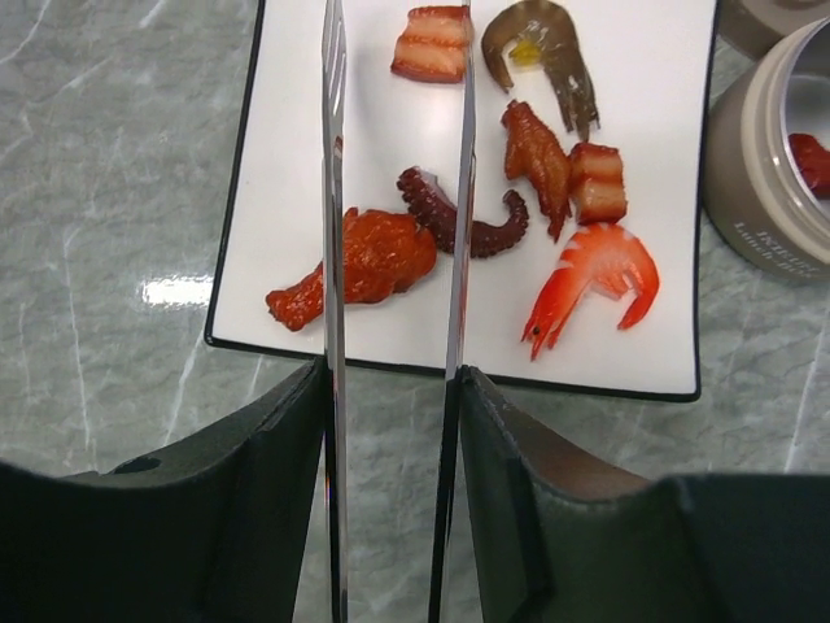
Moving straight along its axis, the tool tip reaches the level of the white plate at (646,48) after 0.172 m.
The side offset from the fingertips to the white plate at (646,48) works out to 0.116 m right.
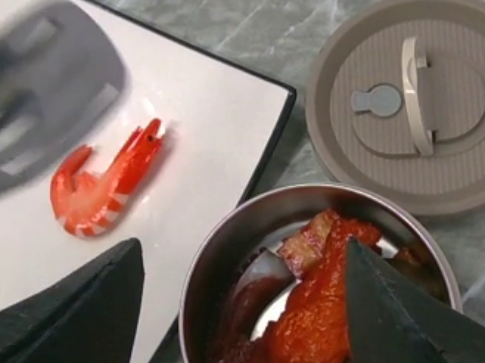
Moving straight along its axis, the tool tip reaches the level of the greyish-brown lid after 0.129 m.
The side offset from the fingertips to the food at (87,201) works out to 0.086 m left.
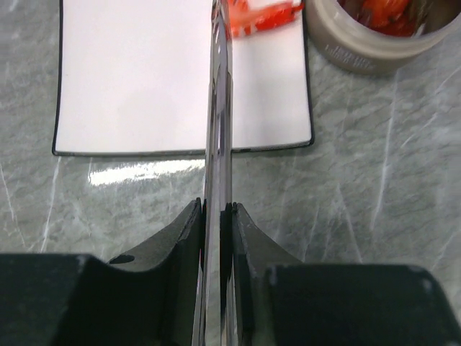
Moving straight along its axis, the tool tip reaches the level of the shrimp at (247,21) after 0.172 m.
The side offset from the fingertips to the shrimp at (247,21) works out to 0.019 m right.
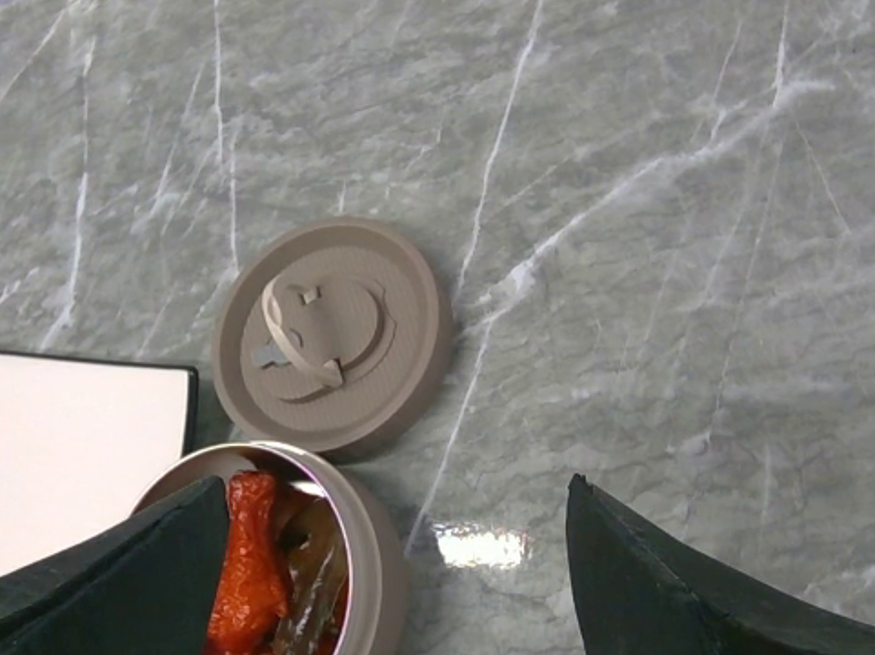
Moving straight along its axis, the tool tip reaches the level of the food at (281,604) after 0.032 m.
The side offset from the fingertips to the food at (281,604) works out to 0.046 m left.
